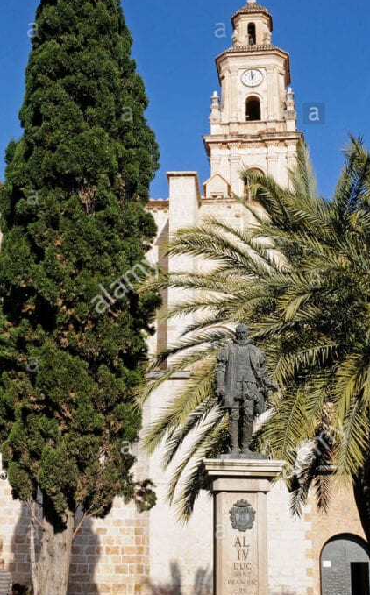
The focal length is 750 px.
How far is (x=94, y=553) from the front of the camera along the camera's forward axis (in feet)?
59.5

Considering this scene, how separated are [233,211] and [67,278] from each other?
16.6m

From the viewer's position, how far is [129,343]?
1287cm

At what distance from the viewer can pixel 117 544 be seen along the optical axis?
18186 millimetres

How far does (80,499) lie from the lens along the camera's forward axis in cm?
1236

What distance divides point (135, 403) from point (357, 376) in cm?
443

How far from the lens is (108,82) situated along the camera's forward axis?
45.5 feet

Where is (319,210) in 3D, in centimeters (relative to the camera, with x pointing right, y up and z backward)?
(213, 137, -1178)

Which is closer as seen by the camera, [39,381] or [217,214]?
[39,381]

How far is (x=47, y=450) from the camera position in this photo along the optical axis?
39.8 ft

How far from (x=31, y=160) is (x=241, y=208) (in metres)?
16.7

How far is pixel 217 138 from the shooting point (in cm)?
3671

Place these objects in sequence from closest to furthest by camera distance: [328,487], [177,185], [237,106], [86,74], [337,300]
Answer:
[337,300]
[86,74]
[328,487]
[177,185]
[237,106]

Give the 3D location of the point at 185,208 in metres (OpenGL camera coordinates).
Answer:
(0.02, 2.54, -21.50)

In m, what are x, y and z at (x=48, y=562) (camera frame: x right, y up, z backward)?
(-2.24, -4.35, -12.25)

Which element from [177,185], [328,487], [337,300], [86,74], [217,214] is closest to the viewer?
[337,300]

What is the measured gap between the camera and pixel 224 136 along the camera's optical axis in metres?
36.8

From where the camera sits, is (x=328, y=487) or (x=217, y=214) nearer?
(x=328, y=487)

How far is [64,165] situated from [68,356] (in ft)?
10.9

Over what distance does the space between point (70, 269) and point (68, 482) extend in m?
3.51

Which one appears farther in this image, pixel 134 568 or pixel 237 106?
pixel 237 106

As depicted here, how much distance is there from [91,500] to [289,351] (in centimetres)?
436

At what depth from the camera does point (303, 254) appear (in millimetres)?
11853
